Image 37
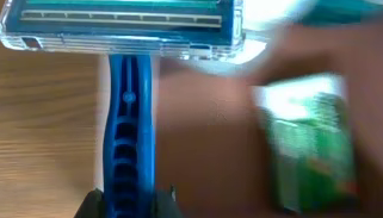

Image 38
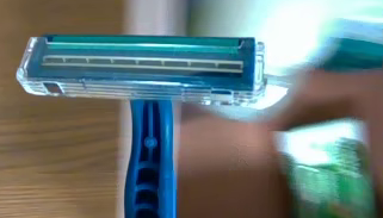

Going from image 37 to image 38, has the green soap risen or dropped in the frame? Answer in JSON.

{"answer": "dropped"}

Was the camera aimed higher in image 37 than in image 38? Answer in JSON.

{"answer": "no"}

